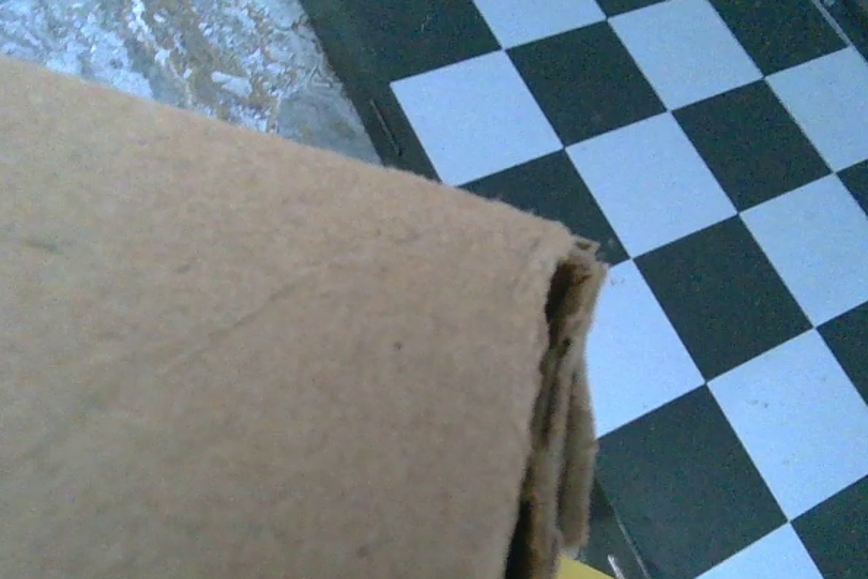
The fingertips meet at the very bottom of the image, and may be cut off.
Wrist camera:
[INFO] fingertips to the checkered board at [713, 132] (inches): 6.3
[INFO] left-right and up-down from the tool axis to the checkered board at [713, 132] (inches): 3.5 to the right, then 2.2 up
